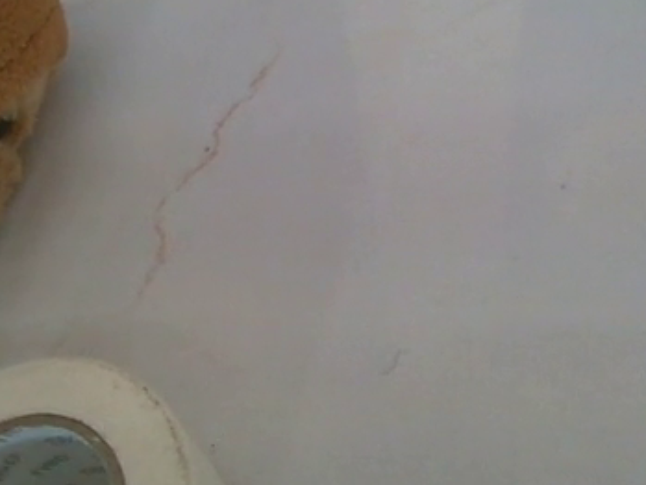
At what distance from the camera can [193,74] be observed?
24.8cm

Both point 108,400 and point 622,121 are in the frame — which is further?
point 622,121

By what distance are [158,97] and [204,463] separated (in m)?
0.138

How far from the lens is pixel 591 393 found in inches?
6.43

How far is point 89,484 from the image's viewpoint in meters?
0.162

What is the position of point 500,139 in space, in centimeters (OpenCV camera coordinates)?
(5.1, -3.0, 21.0)

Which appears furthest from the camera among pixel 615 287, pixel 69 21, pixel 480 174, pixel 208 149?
pixel 69 21

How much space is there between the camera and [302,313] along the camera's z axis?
18.6 cm

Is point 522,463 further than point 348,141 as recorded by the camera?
No

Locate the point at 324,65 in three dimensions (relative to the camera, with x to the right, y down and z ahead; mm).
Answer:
(1, -59, 241)

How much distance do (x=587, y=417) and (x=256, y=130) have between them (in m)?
0.126

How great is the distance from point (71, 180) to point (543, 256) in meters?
0.143

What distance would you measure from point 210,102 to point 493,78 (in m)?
0.092

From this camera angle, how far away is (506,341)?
173 mm

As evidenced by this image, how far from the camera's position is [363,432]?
0.166m

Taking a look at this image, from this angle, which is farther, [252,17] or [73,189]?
[252,17]

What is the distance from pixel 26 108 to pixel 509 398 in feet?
0.523

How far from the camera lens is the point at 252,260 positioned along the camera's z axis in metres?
0.198

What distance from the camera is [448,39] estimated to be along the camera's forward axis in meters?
0.239

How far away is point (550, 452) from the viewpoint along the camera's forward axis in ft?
0.515

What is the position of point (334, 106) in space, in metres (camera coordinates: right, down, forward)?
(0.003, -0.043, 0.228)

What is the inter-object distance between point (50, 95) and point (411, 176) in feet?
0.442

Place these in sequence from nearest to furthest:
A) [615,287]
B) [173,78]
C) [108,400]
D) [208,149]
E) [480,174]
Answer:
[108,400] < [615,287] < [480,174] < [208,149] < [173,78]
